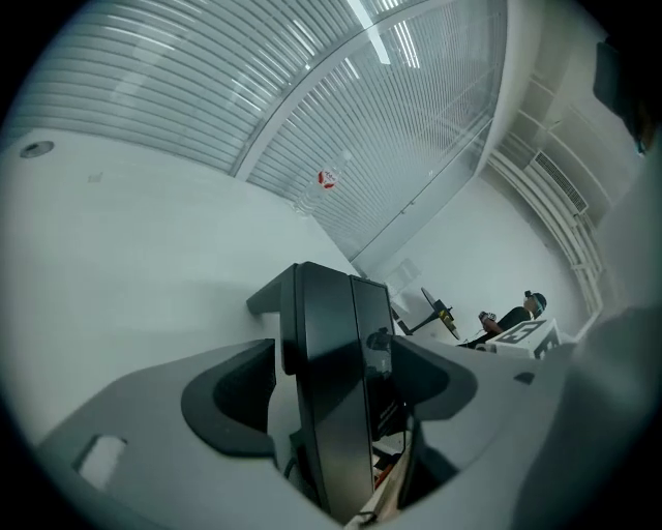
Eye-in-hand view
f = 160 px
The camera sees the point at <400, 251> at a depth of 216.8 cm.
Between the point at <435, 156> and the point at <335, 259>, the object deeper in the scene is the point at <435, 156>.
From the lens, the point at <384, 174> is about 72.0 cm away.
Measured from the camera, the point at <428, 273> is 199.4 cm away.
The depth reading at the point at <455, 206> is 179.7 cm.
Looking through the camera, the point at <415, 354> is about 6.1 cm away.
